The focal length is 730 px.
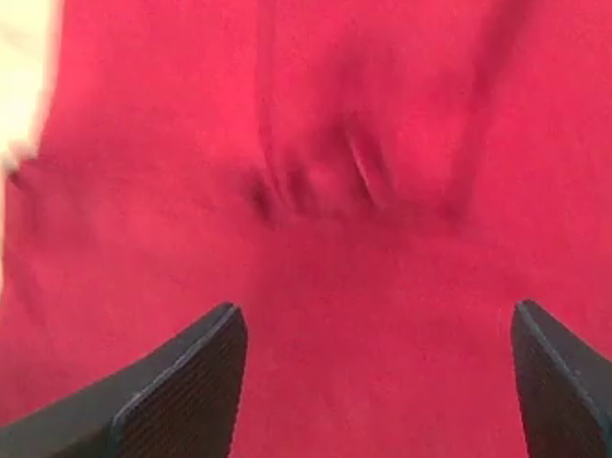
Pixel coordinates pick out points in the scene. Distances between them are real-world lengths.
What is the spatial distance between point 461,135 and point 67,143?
0.157 m

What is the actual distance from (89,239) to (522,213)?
0.169 metres

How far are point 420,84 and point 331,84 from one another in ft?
0.109

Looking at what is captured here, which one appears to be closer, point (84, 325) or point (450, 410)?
point (450, 410)

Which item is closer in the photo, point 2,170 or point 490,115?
point 490,115

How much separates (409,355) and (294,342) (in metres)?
0.044

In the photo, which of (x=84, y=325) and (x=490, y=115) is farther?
(x=84, y=325)

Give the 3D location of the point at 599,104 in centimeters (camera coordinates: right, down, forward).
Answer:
(10.2, -4.4, 24.4)

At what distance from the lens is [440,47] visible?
0.851ft

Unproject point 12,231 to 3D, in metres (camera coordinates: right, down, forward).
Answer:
(-0.118, 0.001, 0.313)

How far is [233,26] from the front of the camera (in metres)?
0.284

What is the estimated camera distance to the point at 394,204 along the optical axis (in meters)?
0.264

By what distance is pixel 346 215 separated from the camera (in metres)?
0.270

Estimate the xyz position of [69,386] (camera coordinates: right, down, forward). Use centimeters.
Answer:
(-9.3, 6.3, 30.5)

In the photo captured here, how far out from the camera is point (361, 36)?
0.882ft

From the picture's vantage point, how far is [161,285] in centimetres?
29.3

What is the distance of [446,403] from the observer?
0.853ft

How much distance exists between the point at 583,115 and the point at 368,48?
0.081m

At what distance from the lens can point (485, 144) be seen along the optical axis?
25.4 centimetres

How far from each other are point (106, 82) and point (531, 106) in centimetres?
16.6

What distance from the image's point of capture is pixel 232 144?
283 mm
